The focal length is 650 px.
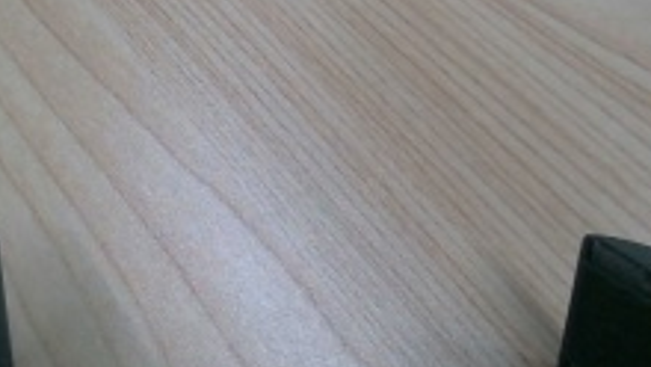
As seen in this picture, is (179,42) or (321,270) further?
(179,42)

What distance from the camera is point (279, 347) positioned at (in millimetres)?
99

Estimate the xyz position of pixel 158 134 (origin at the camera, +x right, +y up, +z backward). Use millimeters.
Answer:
(-31, 9, -117)

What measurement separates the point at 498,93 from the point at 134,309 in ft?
0.262

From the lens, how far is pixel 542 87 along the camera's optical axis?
133 millimetres

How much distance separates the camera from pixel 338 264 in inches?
4.24

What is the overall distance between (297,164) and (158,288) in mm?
34

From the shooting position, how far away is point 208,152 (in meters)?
0.116

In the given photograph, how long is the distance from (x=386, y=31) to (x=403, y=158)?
0.031 meters

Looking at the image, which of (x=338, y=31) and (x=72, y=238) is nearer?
(x=72, y=238)

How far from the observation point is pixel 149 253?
4.11 inches

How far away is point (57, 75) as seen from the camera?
0.121 metres

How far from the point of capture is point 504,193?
0.119 metres

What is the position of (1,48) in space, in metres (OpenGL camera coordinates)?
(-0.065, 0.027, -0.123)

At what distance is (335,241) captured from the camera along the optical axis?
0.110 m

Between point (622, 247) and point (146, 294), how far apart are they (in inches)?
2.68

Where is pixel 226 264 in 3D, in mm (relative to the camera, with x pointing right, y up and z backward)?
(-17, -14, -105)

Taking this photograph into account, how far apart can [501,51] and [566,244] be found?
0.043 m

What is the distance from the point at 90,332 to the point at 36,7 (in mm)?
73

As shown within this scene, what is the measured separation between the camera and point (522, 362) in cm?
10.3

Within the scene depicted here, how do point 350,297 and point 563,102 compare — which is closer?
point 350,297
